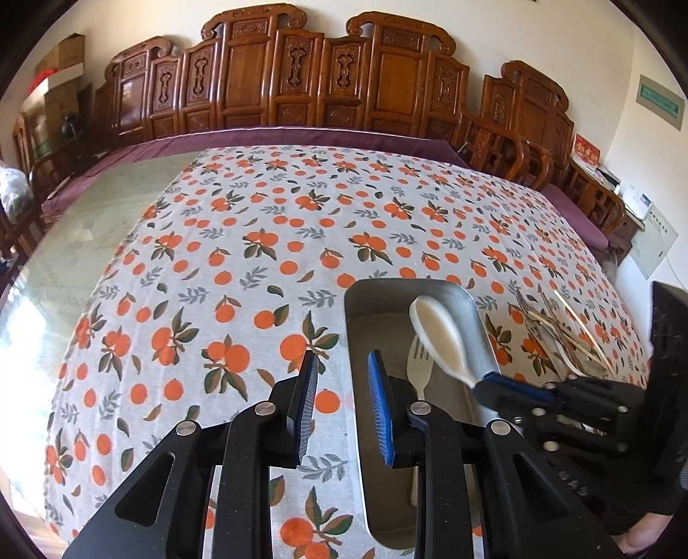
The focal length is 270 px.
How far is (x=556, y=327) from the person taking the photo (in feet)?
0.899

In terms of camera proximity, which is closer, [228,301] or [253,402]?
[253,402]

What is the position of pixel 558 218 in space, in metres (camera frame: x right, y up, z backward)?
(0.606, 0.210, -0.540)

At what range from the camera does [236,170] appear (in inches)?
17.90

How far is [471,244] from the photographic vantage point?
37.4 centimetres

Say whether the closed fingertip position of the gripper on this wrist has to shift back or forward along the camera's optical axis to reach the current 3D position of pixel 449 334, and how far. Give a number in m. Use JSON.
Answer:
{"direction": "forward", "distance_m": 0.042}

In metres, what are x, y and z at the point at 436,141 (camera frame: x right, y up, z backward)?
(0.447, 0.729, -1.067)

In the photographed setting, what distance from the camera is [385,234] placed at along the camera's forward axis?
358mm

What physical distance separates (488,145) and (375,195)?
0.752 metres

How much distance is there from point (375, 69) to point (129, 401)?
4.477 feet

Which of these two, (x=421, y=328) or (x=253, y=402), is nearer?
(x=421, y=328)

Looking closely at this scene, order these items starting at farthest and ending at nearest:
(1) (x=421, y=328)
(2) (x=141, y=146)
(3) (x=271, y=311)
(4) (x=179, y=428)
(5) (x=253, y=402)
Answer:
(2) (x=141, y=146) → (3) (x=271, y=311) → (5) (x=253, y=402) → (1) (x=421, y=328) → (4) (x=179, y=428)

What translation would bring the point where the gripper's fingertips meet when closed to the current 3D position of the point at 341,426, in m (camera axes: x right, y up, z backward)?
(-0.002, -0.074, -0.065)

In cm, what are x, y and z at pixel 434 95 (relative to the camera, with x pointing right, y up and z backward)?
(43.3, 93.6, -94.4)

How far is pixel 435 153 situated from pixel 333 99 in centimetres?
52.2

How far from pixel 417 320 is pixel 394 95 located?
1.225 m

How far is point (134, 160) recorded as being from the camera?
0.773m

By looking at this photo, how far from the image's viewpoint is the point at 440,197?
46.0 cm

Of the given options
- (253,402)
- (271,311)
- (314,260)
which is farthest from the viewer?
(314,260)

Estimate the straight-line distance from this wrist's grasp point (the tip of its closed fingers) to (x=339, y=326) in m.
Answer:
0.127

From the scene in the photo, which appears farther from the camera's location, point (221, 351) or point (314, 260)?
point (314, 260)

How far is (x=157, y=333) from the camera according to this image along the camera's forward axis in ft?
0.733

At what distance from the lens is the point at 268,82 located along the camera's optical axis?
89.2 centimetres

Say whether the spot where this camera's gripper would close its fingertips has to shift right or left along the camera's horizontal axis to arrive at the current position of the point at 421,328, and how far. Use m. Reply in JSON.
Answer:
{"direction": "right", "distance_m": 0.053}

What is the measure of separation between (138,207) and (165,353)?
0.335 metres

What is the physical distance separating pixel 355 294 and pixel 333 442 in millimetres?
127

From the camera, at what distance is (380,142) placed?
3.094 ft
